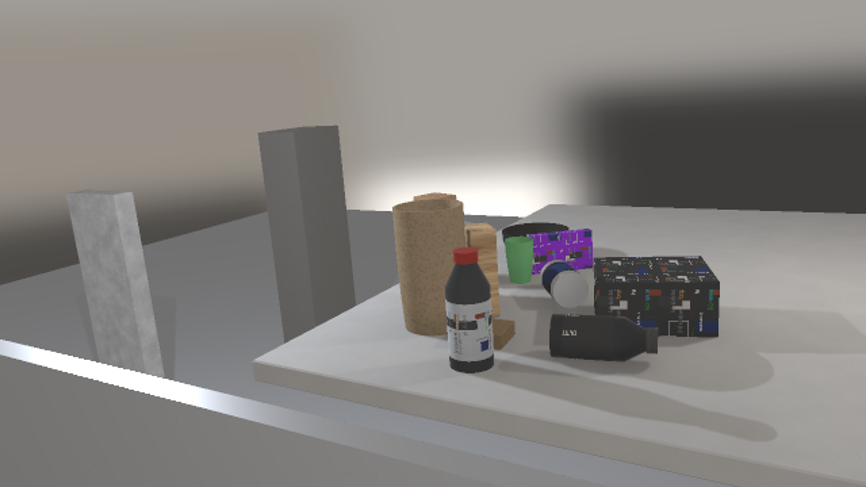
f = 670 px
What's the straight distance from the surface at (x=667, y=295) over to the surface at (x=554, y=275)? 19.3 cm
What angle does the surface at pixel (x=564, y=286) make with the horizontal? 89°
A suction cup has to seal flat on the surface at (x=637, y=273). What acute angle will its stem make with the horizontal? 90°
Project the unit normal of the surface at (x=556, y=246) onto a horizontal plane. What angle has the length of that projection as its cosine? 0°
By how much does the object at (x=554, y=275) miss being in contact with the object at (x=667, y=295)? 0.7 cm
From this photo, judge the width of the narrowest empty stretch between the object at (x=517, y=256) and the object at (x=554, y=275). 3.1 cm
